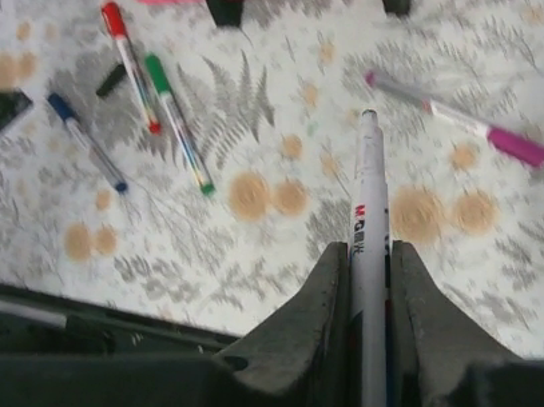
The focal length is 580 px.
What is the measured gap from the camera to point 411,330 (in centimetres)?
8.9

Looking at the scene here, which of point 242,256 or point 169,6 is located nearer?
point 242,256

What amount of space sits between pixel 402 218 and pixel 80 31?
1.281ft

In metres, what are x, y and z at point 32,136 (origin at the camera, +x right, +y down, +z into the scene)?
(-0.244, -0.070, 0.650)

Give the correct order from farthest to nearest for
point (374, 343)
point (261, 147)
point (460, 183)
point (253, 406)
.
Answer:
1. point (261, 147)
2. point (460, 183)
3. point (374, 343)
4. point (253, 406)

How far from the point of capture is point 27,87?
2.153 ft

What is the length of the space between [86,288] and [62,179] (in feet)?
0.372

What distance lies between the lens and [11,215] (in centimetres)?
67.3

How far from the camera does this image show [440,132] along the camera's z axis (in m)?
0.382

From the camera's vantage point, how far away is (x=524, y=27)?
346 millimetres

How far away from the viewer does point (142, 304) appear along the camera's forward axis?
0.554 metres

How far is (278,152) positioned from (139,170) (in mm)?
156

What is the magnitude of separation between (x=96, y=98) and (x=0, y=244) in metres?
0.212

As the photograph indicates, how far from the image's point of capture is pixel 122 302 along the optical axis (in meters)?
0.570

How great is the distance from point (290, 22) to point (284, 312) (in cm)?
39.0

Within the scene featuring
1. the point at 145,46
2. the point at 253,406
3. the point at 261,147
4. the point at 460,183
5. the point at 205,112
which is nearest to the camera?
the point at 253,406

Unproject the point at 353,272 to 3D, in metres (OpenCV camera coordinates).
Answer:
(0.018, 0.015, 0.126)

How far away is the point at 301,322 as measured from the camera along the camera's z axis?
0.094m

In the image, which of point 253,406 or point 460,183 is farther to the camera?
point 460,183

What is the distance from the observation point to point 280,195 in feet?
1.515

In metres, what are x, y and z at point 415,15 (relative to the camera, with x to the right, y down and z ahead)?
(0.100, -0.133, 0.392)

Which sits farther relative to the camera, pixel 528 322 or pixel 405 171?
pixel 405 171

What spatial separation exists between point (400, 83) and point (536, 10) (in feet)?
0.338
